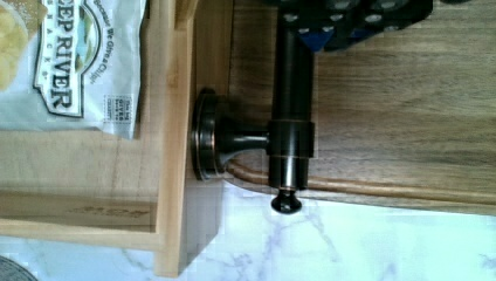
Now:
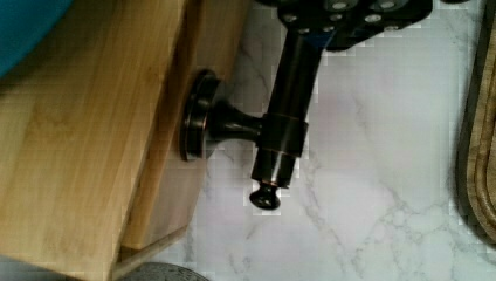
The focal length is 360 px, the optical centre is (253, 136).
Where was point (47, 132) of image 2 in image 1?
out of view
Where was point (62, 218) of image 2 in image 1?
out of view
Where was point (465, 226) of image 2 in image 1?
hidden
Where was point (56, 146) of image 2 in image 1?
out of view
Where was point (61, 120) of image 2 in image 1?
out of view
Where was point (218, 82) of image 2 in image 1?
moved
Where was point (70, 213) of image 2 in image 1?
out of view
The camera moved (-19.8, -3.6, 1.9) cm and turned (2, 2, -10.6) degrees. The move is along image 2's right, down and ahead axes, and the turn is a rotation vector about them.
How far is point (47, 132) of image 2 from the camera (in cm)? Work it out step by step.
Match in image 1: out of view, so can't triangulate
Estimated depth ≈ 15.6 cm
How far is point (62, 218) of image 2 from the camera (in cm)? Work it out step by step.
Match in image 1: out of view, so can't triangulate
Estimated depth ≈ 15.1 cm
